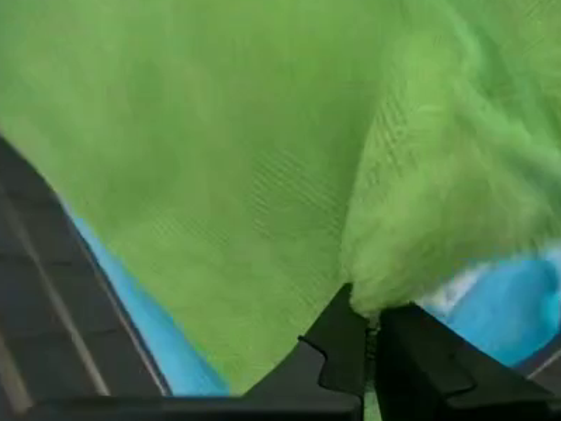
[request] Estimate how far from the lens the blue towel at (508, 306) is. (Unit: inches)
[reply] 7.4
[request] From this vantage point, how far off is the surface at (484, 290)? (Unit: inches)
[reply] 7.4
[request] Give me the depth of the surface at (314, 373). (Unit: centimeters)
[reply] 6.2
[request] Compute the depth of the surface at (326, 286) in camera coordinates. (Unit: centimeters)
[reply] 13.8
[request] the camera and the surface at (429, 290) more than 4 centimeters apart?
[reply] Yes
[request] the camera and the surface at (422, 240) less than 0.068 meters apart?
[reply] No
